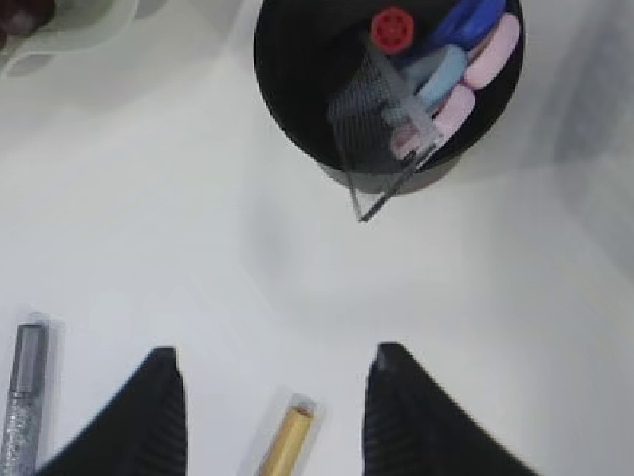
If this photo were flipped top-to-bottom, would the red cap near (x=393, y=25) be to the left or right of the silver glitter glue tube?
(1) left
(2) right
(2) right
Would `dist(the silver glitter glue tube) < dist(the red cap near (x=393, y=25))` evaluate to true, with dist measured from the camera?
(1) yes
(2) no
(2) no
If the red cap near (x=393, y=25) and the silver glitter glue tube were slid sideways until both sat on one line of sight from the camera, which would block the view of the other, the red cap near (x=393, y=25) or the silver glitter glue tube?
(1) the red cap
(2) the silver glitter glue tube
(1) the red cap
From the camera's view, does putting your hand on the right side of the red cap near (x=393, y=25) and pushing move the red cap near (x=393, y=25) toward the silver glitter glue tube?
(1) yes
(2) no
(1) yes
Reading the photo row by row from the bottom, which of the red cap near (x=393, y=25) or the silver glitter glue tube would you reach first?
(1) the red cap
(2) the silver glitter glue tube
(2) the silver glitter glue tube
